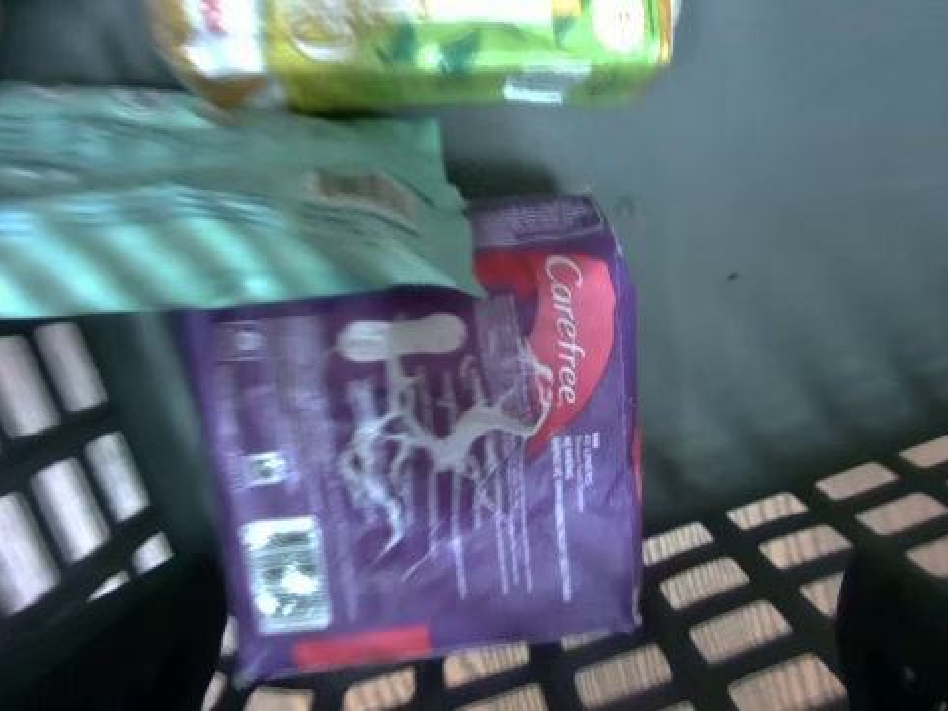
How far apart are the jaw tips and the pale green printed packet at <95, 204>? Round it. Tell me briefly. -> approx 12 centimeters
How far apart are the jaw tips and the grey gridded basket at <868, 178>? Round it. Tell me briefly. -> approx 22 centimeters
How far apart are the jaw tips and the purple pack at <421, 411>? Round it. Tell me briefly. -> approx 8 centimeters
